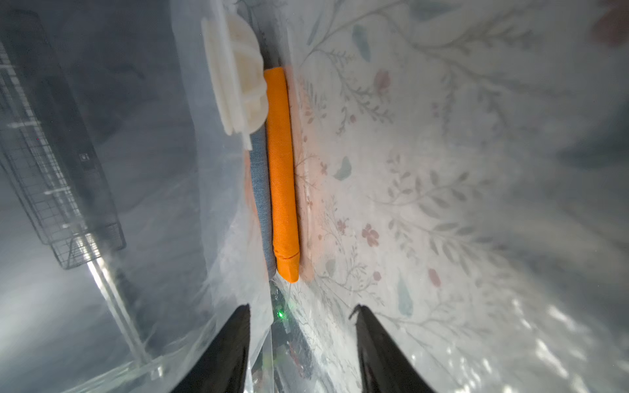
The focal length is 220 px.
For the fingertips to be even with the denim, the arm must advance 15.4 centimeters.
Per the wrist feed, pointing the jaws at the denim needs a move up.
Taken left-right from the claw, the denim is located 4.9 centimeters to the left.
